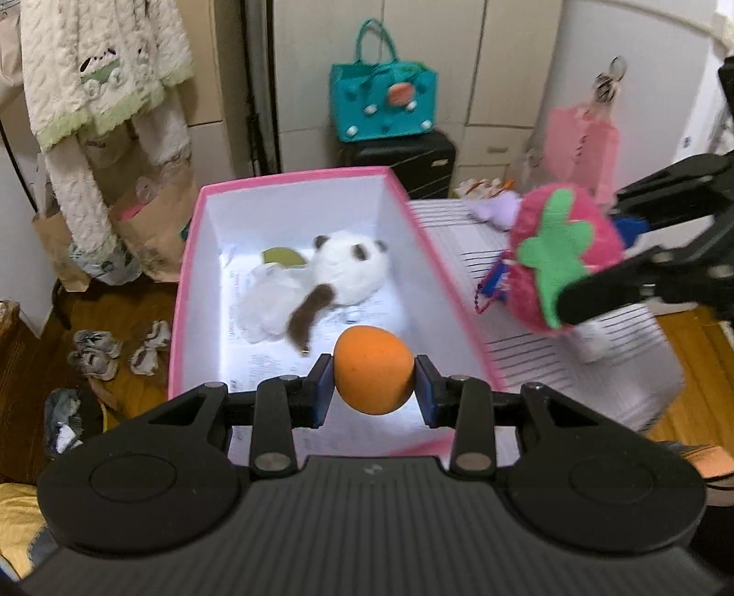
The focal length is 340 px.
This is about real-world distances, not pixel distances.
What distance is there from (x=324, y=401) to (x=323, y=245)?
0.222 m

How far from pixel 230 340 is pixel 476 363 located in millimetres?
233

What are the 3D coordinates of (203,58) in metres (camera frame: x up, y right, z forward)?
(0.713, -0.531, 0.822)

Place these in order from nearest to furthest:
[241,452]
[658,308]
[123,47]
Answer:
[241,452] → [123,47] → [658,308]

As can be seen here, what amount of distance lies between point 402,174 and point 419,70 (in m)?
0.318

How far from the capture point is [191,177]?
3.282 feet

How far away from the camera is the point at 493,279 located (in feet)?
1.266

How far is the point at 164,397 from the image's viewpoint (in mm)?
896

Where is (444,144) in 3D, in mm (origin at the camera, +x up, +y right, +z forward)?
(422, 225, 968)

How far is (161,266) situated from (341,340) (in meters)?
1.007

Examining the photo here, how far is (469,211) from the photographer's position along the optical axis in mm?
496

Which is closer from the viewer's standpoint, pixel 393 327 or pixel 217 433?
pixel 217 433

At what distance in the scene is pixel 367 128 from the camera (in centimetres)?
89.7

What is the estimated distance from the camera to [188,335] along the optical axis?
222 mm

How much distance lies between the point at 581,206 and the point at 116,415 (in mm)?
1215

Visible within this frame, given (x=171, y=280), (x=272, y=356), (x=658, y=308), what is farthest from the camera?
(x=658, y=308)

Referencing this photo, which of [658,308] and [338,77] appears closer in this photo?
[338,77]

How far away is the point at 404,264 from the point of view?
1.119 feet

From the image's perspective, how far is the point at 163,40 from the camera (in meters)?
0.623

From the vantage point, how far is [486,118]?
3.756 feet

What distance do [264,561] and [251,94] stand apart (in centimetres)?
135.9

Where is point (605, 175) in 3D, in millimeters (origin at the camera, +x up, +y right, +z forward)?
(335, 734, 847)
